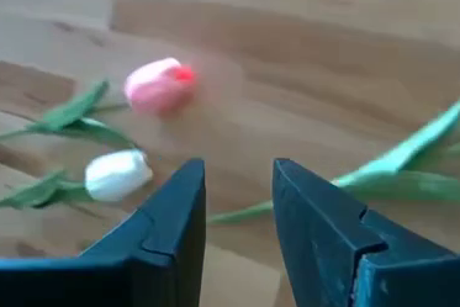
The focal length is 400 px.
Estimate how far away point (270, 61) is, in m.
0.272
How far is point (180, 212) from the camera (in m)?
0.072
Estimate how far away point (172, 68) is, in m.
0.270
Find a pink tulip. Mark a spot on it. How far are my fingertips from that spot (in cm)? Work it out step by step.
Where the fingertips would meet: pixel (248, 173), depth: about 10.9 cm
Pink tulip: pixel (160, 85), depth: about 26.8 cm
Forward = object depth - fingertip depth = 26.8 - 10.9 = 15.9 cm
Right of the fingertips: about -4.3 cm
Down from the fingertips: about -3.2 cm
Straight-line distance = sqrt(forward^2 + right^2 + down^2) = sqrt(15.9^2 + (-4.3)^2 + (-3.2)^2) = 16.8 cm
